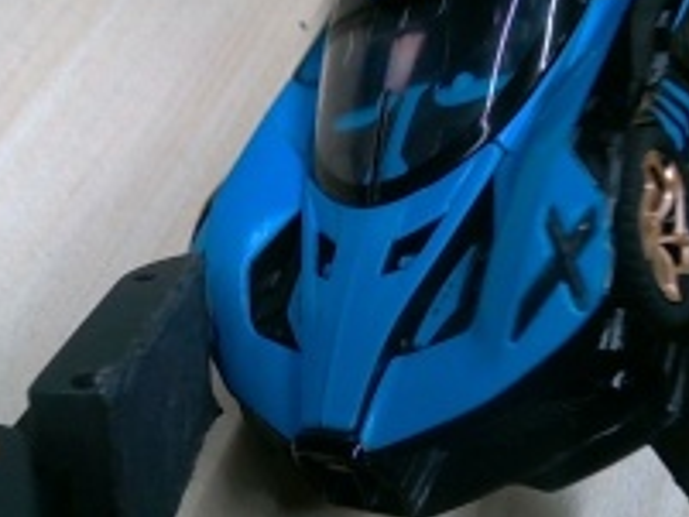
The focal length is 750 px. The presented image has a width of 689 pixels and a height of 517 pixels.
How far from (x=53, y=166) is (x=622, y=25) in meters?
0.101

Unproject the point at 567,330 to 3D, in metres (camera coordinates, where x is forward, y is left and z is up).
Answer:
(0.074, -0.022, -0.007)

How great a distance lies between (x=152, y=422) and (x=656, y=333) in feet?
0.170

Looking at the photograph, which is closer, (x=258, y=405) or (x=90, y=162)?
(x=258, y=405)

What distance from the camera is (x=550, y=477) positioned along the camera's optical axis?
8.2cm

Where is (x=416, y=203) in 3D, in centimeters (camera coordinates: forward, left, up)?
(8.1, -0.8, 0.6)

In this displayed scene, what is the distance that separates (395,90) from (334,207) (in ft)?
0.050

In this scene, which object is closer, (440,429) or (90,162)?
(440,429)

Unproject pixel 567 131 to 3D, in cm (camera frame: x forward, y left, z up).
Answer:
(7.9, -2.4, 1.3)

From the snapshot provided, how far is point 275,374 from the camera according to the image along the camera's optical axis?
0.278 feet

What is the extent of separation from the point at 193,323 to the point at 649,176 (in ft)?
0.171

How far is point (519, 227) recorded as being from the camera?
0.077 m

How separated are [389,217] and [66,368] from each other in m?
0.036

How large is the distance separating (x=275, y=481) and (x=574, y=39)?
76mm

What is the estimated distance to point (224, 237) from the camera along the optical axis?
0.302 feet

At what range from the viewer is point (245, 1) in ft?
0.528

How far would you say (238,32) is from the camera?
0.157m

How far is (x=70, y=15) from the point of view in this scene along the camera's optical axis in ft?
0.505

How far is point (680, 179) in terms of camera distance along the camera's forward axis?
0.264 ft

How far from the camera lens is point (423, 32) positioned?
8.6 centimetres
